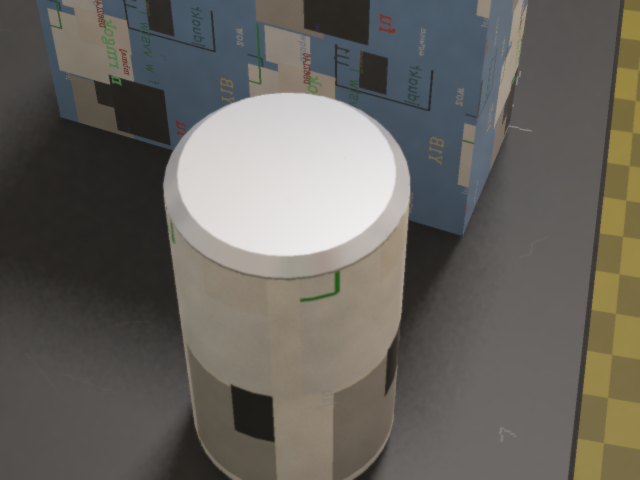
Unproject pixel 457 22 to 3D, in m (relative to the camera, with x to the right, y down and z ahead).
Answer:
(0.043, -0.068, 0.438)

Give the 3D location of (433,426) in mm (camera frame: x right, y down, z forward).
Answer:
(38, 62, 464)

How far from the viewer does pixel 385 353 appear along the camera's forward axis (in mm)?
408

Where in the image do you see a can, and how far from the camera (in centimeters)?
(289, 283), 35.6 centimeters

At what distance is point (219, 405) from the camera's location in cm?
41.5

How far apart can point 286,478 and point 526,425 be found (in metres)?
0.085

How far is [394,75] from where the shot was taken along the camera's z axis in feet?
1.529

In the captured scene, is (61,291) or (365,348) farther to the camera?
(61,291)

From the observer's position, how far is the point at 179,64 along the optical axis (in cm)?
50.3

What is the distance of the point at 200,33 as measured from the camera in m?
0.486

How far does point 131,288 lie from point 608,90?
20.8cm

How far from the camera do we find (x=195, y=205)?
0.365 m

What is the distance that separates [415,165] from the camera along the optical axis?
1.625 feet

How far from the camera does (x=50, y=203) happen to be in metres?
0.526

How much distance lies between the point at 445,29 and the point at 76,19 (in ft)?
0.469

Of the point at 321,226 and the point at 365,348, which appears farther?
the point at 365,348

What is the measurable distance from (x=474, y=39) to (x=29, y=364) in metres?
0.186

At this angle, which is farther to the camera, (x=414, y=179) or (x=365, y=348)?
(x=414, y=179)
